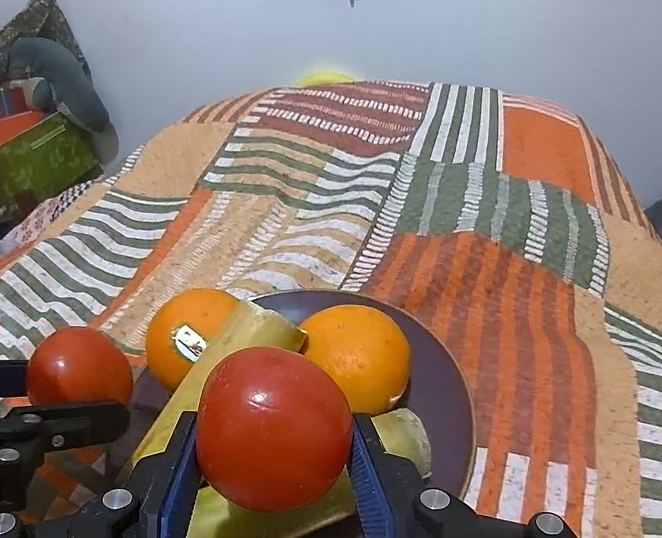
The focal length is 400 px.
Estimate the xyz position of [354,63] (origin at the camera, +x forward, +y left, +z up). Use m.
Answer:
(1.117, -0.093, 0.638)

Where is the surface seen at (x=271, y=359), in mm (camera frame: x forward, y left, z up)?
(104, 16, -24)

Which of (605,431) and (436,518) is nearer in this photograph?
(436,518)

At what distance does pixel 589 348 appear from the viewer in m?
0.225

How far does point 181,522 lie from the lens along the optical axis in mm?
68

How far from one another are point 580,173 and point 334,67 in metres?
0.940

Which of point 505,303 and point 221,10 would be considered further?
point 221,10

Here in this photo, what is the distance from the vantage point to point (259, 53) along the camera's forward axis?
114.3 centimetres

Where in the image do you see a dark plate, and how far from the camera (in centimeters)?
(444,416), 18.0 centimeters

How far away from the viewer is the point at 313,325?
0.195 meters

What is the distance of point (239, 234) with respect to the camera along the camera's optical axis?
343 millimetres

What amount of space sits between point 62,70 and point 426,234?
1495 millimetres

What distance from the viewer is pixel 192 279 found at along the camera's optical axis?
0.310 m

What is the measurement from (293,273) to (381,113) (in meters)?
0.290

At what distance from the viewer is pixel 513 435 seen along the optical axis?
0.180 meters

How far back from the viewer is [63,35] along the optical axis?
108.4cm

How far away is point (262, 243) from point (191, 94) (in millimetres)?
1183

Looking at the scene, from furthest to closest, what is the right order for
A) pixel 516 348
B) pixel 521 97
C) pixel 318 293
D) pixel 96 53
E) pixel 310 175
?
1. pixel 96 53
2. pixel 521 97
3. pixel 310 175
4. pixel 318 293
5. pixel 516 348
